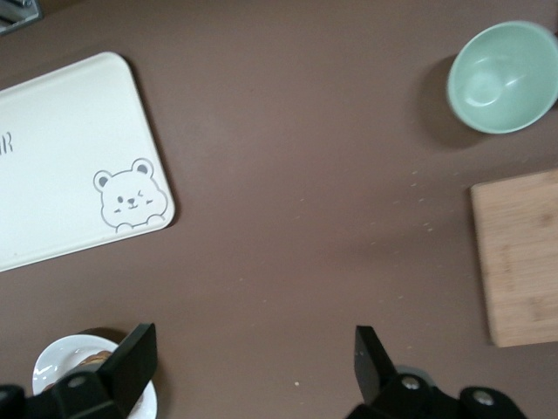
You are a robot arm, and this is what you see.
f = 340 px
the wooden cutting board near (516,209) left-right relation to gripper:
right
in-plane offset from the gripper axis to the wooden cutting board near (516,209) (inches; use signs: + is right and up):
12.9, 1.1
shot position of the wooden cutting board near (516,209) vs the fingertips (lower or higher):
higher
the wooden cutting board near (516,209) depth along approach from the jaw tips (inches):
11.2
